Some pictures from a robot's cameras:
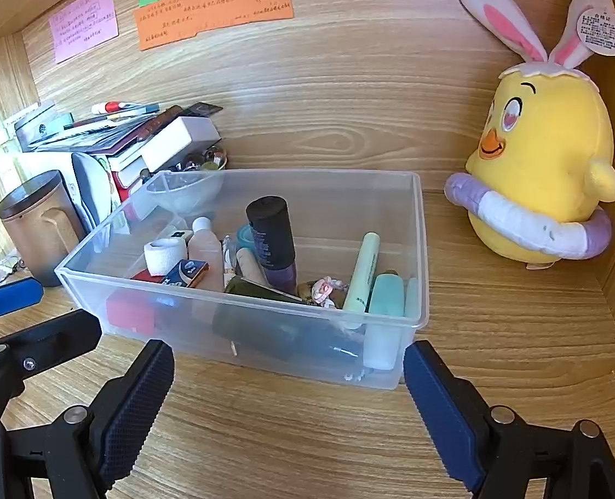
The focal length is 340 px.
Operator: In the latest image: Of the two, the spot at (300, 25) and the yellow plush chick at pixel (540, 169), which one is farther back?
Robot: spot at (300, 25)
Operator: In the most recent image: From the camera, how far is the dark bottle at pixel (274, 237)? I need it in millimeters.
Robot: 210
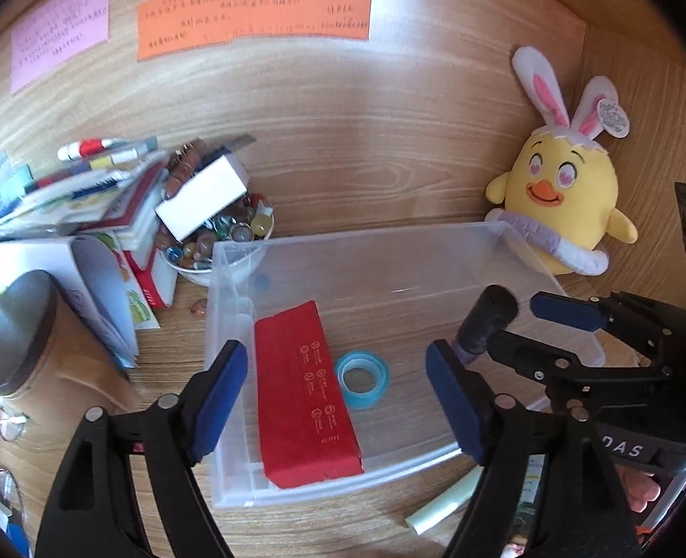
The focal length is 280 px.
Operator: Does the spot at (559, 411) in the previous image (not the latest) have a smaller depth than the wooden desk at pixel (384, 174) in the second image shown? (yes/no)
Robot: yes
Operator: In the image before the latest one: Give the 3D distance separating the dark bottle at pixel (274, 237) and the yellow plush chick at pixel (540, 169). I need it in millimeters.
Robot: 196
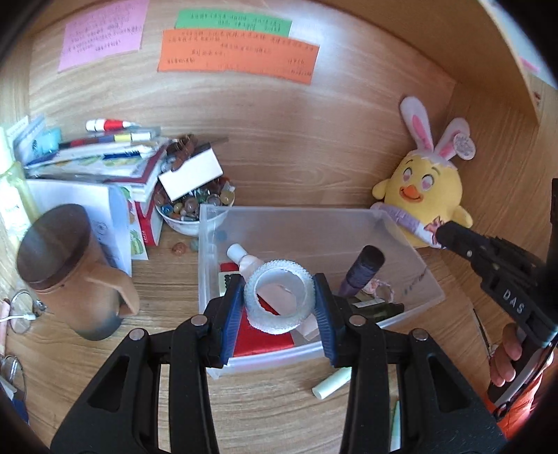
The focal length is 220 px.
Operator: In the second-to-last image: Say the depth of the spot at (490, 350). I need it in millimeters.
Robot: 141
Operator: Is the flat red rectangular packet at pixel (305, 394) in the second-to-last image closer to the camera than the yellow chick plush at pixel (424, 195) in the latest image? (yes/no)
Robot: yes
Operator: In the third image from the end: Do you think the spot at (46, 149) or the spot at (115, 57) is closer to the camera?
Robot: spot at (46, 149)
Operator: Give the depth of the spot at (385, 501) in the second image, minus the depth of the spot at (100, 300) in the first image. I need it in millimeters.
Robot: -72
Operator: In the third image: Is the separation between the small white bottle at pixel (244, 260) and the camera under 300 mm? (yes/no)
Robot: yes
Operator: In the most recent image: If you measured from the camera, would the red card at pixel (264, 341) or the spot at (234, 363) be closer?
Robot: spot at (234, 363)
